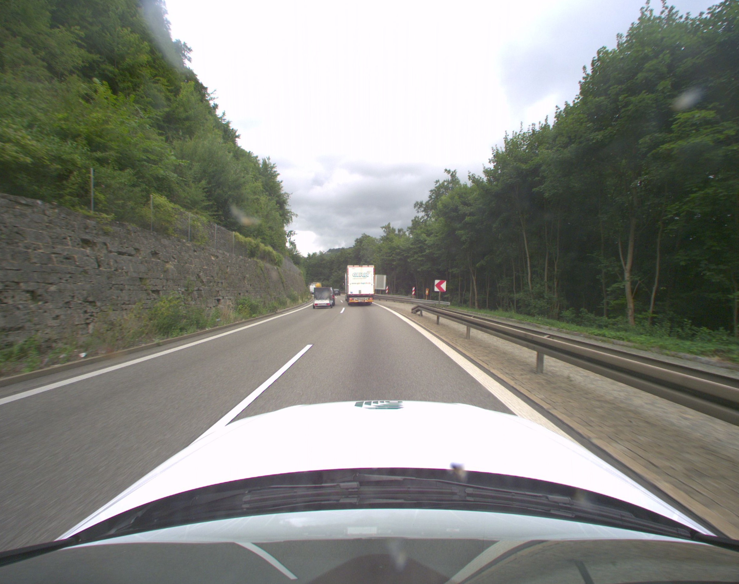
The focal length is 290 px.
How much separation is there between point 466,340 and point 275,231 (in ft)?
102

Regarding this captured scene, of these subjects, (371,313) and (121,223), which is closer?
(121,223)

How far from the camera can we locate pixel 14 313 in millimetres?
6326

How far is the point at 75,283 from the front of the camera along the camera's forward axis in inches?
307

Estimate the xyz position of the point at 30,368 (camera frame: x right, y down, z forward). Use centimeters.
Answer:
(-655, 146, 579)

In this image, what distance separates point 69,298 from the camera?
24.6 ft

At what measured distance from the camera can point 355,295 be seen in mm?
27328

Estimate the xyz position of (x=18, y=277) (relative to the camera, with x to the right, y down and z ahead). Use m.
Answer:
(-7.68, -0.32, 6.56)

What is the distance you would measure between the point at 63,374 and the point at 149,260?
582cm

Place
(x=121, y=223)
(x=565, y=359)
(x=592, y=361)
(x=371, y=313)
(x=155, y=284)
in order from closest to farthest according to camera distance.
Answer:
(x=592, y=361), (x=565, y=359), (x=121, y=223), (x=155, y=284), (x=371, y=313)

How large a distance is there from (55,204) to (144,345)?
4.09 metres

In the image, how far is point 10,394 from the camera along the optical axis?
4689 mm

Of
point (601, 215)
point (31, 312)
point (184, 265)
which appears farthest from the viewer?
point (601, 215)

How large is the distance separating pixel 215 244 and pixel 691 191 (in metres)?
22.4

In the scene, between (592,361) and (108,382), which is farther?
(108,382)

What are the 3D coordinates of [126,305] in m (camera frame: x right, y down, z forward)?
(-7.48, 0.41, 9.16)

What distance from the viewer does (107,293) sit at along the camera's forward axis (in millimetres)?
8624

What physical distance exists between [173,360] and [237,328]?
19.5 ft

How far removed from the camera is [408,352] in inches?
281

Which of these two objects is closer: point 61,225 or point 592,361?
point 592,361

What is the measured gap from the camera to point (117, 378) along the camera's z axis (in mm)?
5449

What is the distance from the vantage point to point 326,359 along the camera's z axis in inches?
261

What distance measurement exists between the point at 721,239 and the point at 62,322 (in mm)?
21285
